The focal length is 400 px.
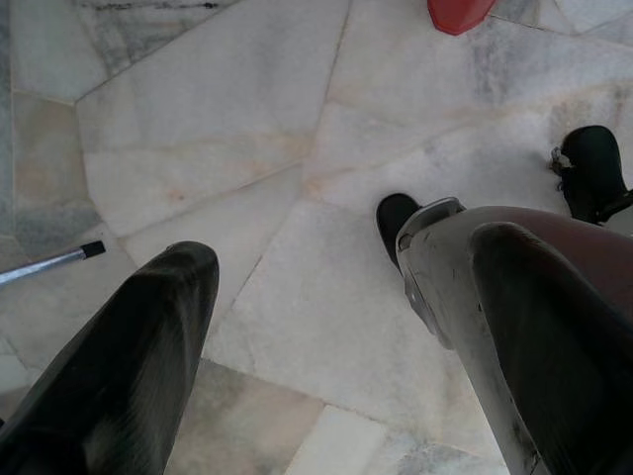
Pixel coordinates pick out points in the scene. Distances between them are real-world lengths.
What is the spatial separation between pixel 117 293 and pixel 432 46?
60.0 centimetres

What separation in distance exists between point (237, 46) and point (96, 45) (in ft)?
0.735

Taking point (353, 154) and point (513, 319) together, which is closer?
point (513, 319)

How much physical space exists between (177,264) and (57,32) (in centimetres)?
73.1

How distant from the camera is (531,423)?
0.080 meters

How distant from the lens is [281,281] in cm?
62.8

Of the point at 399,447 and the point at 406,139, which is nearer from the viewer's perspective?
the point at 406,139

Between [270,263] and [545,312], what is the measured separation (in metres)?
0.570

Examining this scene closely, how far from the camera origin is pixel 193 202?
0.628 metres

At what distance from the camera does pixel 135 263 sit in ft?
2.143

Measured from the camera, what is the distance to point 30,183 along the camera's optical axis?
65.6cm

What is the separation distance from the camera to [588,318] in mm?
63

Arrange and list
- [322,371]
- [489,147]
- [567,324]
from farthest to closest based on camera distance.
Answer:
[322,371]
[489,147]
[567,324]

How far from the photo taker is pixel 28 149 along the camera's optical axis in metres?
0.648

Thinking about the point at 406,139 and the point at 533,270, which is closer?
the point at 533,270

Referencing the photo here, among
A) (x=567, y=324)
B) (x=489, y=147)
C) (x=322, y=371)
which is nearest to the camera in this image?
(x=567, y=324)

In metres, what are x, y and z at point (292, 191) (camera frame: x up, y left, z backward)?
(0.072, 0.044, -0.609)

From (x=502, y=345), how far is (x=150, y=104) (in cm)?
64.8

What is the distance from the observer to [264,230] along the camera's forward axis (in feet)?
2.038

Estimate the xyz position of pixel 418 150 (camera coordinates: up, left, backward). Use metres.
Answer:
(0.129, -0.142, -0.585)

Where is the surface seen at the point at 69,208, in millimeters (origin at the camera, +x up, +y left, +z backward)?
(51, 413, -653)

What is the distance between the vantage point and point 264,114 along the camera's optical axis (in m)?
0.597

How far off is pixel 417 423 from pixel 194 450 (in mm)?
385
